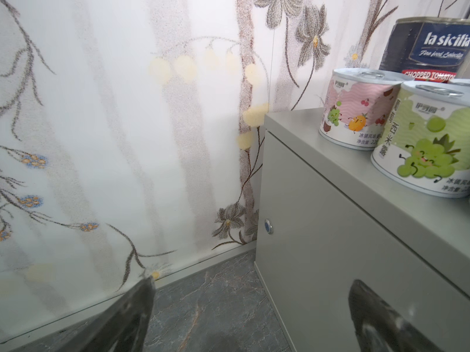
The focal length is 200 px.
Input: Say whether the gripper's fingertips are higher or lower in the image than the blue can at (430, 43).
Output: Lower.
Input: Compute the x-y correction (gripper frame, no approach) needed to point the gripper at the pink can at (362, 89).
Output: 0.104 m right, then 0.071 m up.
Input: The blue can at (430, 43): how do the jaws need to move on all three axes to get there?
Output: 0.175 m right, then 0.108 m up, then 0.156 m forward.
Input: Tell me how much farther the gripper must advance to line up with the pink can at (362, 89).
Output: Approx. 0.128 m.
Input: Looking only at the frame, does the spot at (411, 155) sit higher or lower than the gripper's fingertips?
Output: Higher.
